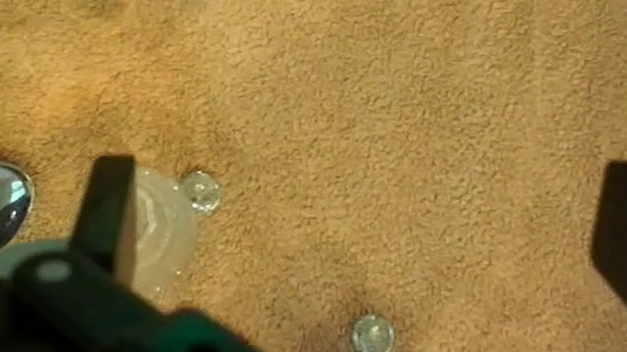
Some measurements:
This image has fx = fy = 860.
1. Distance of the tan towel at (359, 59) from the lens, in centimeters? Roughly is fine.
about 42 cm
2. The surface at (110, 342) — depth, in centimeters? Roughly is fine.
about 9 cm
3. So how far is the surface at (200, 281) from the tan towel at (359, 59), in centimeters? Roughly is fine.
about 13 cm
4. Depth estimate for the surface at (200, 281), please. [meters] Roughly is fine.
about 0.41 m
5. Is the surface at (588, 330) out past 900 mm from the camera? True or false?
false
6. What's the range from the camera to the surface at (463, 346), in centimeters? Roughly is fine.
about 45 cm
